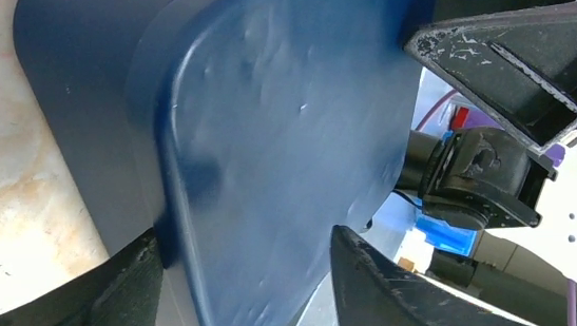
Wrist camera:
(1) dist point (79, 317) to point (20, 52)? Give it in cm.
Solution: Straight line: 9.2 cm.
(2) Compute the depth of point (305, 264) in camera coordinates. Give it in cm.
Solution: 21.5 cm or so.
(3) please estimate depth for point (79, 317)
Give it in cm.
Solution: 7.3 cm from the camera.
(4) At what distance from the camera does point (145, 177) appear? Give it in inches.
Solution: Roughly 4.6 in from the viewpoint.
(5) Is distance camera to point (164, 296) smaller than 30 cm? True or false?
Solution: true
